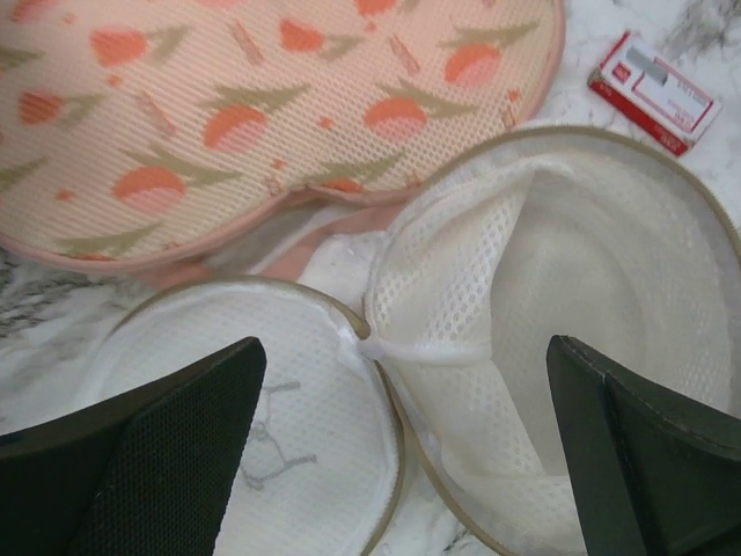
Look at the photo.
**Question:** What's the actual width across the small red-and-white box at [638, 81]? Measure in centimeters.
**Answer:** About 3.7 centimeters.

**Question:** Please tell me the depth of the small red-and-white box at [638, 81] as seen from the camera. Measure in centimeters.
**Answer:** Depth: 28.7 centimeters.

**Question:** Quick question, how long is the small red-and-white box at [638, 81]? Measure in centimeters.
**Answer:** Around 7.0 centimeters long.

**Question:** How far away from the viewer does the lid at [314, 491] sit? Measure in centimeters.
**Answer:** 25.3 centimeters.

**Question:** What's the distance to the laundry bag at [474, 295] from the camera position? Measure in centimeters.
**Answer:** The depth is 19.9 centimeters.

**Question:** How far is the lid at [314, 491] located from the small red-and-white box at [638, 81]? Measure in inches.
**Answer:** Somewhere around 11.3 inches.

